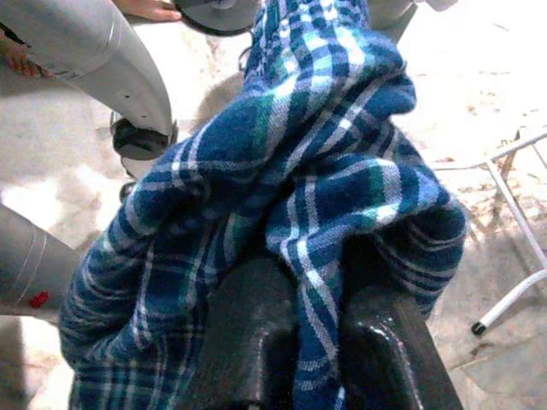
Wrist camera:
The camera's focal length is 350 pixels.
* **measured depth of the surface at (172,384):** 10 cm
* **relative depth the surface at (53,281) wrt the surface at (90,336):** 24 cm
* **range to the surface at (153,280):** 8 cm
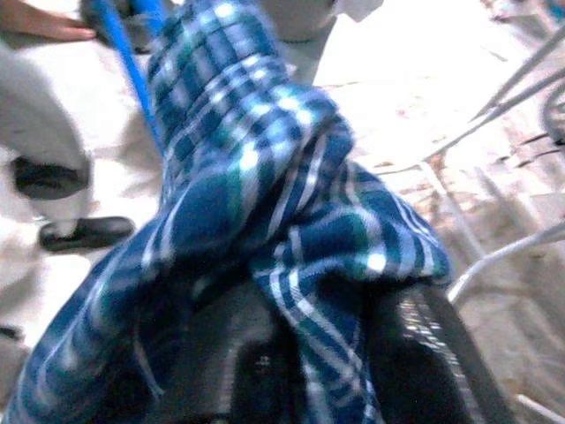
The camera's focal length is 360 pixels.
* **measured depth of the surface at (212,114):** 11 cm
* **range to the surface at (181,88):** 12 cm
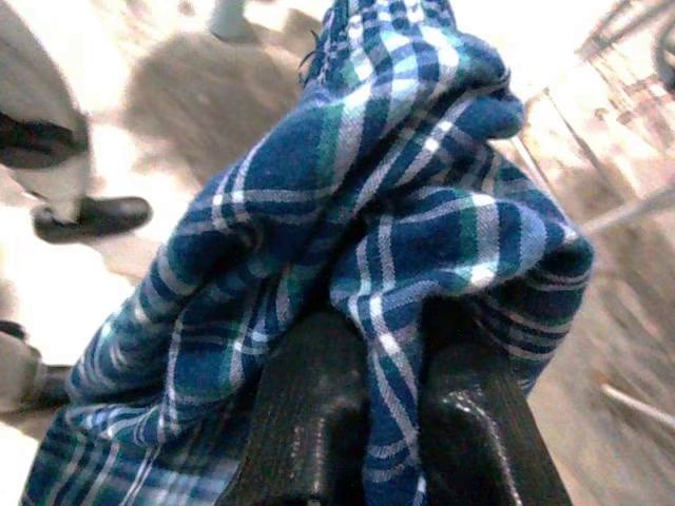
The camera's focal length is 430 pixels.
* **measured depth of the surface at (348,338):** 6 cm
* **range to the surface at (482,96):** 8 cm
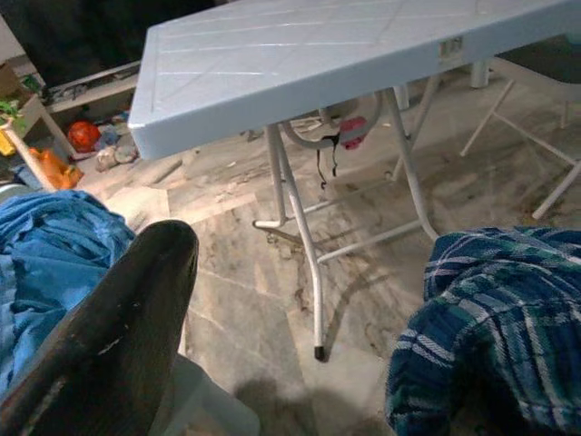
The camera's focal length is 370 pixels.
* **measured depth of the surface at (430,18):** 51 cm
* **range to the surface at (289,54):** 51 cm
